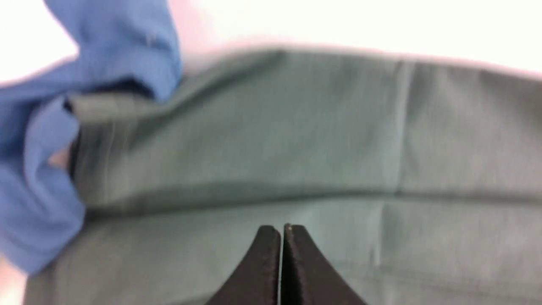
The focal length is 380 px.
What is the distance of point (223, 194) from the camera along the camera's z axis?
0.609 feet

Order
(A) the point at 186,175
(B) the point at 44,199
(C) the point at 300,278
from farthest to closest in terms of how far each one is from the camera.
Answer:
(A) the point at 186,175 → (B) the point at 44,199 → (C) the point at 300,278

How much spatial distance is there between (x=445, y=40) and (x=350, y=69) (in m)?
0.043

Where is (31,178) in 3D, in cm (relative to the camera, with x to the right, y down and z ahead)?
(-9.2, 0.8, 14.6)

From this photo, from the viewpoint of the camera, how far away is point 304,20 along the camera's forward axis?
0.522ft

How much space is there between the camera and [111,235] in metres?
0.183

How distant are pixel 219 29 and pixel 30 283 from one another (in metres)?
0.147

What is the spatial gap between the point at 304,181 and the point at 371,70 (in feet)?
0.205

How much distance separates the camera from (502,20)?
0.151 m

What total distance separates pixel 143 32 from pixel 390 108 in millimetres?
115

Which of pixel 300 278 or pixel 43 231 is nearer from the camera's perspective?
pixel 300 278

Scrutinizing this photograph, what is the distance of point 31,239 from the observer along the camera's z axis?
15.3 centimetres

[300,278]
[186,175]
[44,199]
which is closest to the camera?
[300,278]

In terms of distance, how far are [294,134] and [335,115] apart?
22 millimetres

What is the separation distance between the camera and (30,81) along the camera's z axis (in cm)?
14.2

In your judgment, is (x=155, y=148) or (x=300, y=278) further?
(x=155, y=148)

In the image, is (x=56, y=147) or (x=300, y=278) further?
(x=56, y=147)

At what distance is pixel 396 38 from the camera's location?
15.7cm

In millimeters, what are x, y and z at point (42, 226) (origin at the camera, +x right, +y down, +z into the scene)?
(-91, 28, 152)

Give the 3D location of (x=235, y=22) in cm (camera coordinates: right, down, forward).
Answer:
(-1.6, -5.7, 16.2)

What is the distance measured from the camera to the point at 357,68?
184mm

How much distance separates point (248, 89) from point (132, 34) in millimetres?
57

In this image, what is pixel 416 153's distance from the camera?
186 millimetres
